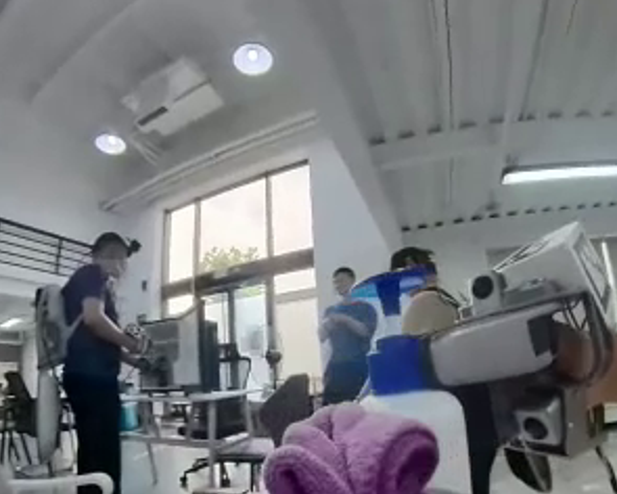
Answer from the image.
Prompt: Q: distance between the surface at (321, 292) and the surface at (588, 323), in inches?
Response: 175.7

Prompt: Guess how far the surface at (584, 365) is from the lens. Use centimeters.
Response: 14.2

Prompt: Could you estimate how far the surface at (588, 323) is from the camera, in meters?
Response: 0.144

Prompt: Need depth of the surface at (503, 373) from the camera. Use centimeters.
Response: 11.5

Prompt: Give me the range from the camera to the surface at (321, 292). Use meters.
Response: 4.566

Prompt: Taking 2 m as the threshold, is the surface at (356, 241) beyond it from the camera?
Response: Yes.

